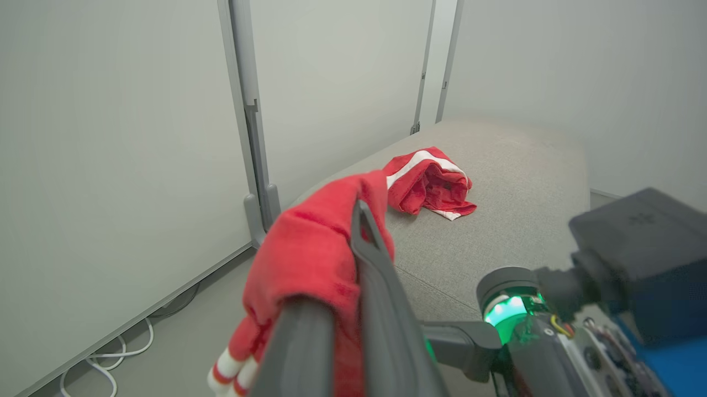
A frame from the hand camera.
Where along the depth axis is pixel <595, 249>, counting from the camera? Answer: approx. 2.9 inches
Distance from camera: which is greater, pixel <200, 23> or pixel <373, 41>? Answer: pixel <373, 41>
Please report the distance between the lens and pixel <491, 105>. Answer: approx. 52.6 inches
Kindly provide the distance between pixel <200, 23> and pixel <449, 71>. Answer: approx. 47.4 inches
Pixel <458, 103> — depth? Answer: approx. 56.8 inches
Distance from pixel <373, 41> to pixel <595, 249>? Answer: approx. 43.2 inches
